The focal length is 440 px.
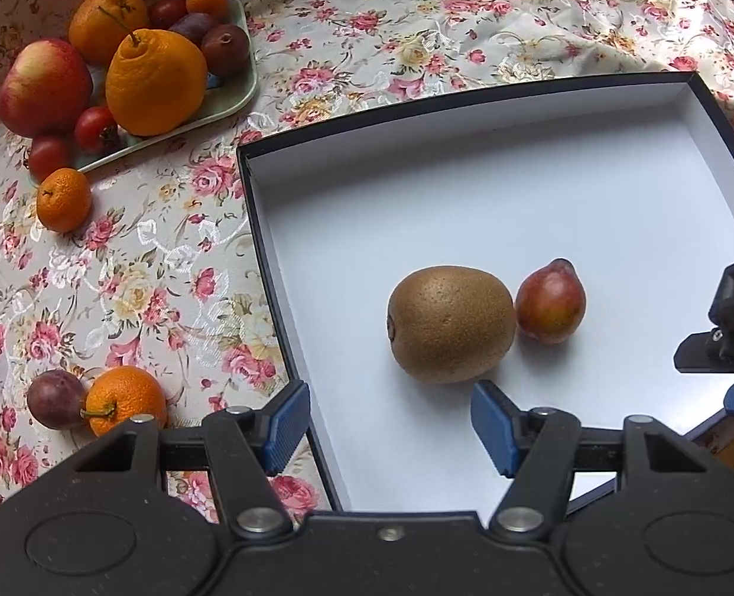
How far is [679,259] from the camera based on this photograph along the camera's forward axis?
233 mm

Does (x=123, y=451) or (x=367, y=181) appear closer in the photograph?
(x=123, y=451)

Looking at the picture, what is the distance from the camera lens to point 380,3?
0.301 meters

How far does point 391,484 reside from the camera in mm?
203

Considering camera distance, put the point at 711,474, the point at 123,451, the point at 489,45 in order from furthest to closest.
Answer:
the point at 489,45, the point at 123,451, the point at 711,474

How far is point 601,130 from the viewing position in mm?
257

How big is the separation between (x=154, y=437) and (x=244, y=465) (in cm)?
2.4

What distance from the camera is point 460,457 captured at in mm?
206

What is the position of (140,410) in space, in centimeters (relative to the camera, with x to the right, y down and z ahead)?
(-10.9, 5.4, 18.8)

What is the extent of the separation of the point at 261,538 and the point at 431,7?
1.205ft

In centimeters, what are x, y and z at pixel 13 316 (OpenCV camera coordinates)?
(-24.0, 1.4, 22.7)

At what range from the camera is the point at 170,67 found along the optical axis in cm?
21.5

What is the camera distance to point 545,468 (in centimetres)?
7.3

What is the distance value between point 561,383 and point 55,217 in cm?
31.3

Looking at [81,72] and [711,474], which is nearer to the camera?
[711,474]

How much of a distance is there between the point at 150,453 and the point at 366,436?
14.3 centimetres

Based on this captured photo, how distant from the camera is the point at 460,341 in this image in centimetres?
17.9

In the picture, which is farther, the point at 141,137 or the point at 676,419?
the point at 141,137

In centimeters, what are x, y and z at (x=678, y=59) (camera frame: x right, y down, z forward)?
(26.2, -20.3, 26.5)

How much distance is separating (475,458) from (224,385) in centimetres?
13.2

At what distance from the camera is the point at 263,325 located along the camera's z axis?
22.6cm

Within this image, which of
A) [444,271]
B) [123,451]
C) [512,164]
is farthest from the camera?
[512,164]

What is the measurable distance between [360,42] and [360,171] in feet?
0.394
